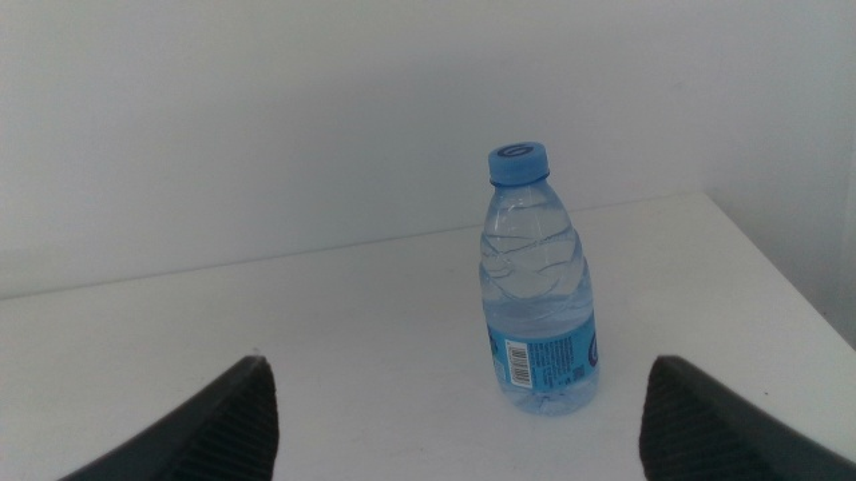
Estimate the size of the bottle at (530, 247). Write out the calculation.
Physical span ≈ 16.4 cm
Edges: (515, 143), (554, 414)
Span in the image = sqrt((554 - 515)^2 + (414 - 143)^2) = 274 px
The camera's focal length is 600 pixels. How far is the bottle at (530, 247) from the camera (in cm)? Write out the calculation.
Depth = focal length * physical span / span in the image = 600 * 16.4 / 274 = 35.9 cm
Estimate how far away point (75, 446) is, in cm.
42.0
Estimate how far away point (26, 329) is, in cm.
59.1
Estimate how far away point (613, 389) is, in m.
0.38
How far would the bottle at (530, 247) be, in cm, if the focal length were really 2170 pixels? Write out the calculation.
Depth = focal length * physical span / span in the image = 2170 * 16.4 / 274 = 129.9 cm
